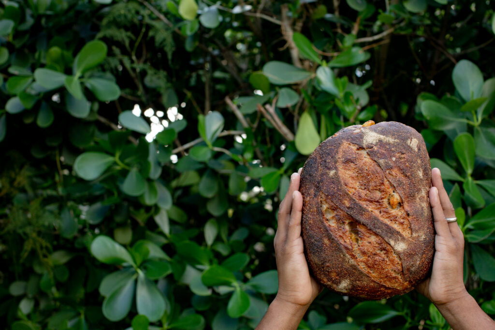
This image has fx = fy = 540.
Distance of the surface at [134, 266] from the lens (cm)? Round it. Around 105 cm.
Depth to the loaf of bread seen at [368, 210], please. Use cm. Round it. Around 74 cm.
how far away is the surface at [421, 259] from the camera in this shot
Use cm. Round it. Around 74 cm.
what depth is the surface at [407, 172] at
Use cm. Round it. Around 75 cm.
